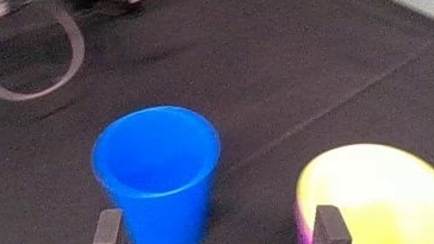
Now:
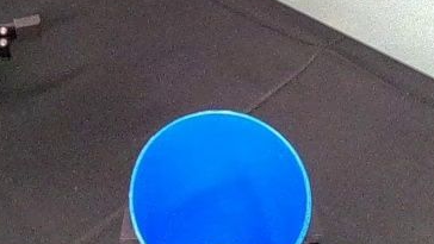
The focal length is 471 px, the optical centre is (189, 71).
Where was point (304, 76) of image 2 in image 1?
[415, 63]
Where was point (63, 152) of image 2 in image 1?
hidden
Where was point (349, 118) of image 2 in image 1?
out of view
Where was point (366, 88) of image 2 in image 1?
out of view
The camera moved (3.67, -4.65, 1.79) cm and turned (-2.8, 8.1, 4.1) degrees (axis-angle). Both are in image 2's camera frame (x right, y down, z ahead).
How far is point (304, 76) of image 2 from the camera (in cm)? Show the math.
Same point in image 1: (415, 63)
Lens distortion: small
With the camera's turn undone = (415, 63) rotated by (2.8, -8.1, -4.1) degrees = (336, 28)
Disparity in y = 28 - 76 = -48 px
Pixels from centre = 28 - 71 = -43 px
Depth = (focal length · move down - pixels from centre · move ahead) / disparity = (471 · (-4.65) - (-43) · 1.79) / (-48) = (-2190.15 - (-76.97)) / (-48) = -2113.18 / (-48) = 44.0 cm
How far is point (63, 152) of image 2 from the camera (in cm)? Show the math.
Same point in image 1: hidden, so can't triangulate
Estimated depth ≈ 37.5 cm
